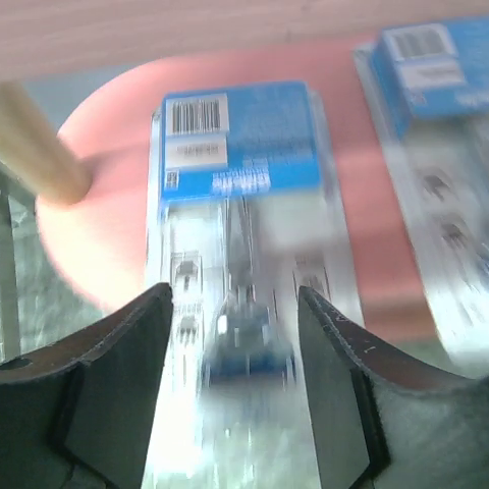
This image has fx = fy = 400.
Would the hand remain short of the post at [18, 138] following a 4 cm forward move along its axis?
Yes
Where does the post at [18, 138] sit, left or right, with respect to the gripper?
Left for the post at [18, 138].
